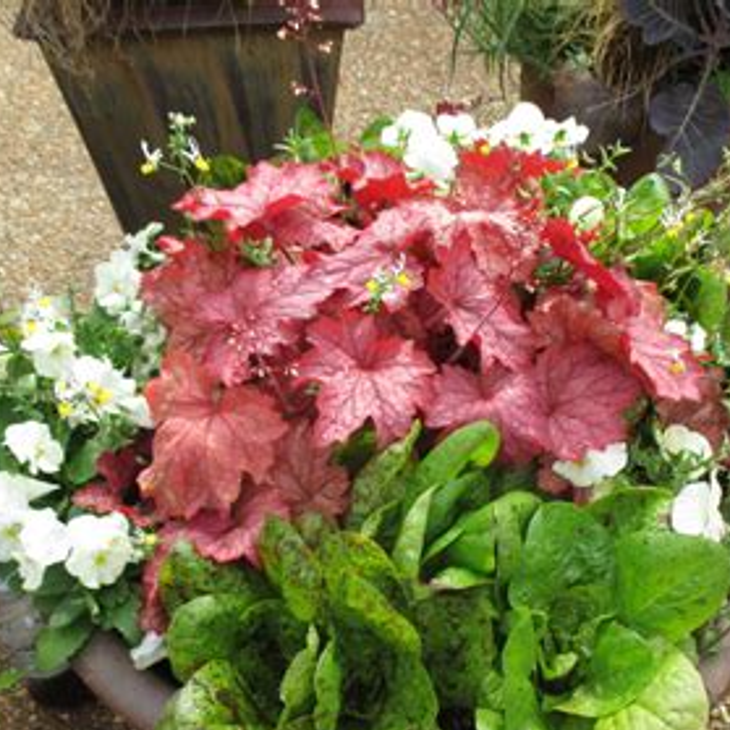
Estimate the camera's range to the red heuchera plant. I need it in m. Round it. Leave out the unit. 1.09
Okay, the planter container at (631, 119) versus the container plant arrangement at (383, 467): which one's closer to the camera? container plant arrangement
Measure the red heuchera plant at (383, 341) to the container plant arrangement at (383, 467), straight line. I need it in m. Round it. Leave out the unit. 0.10
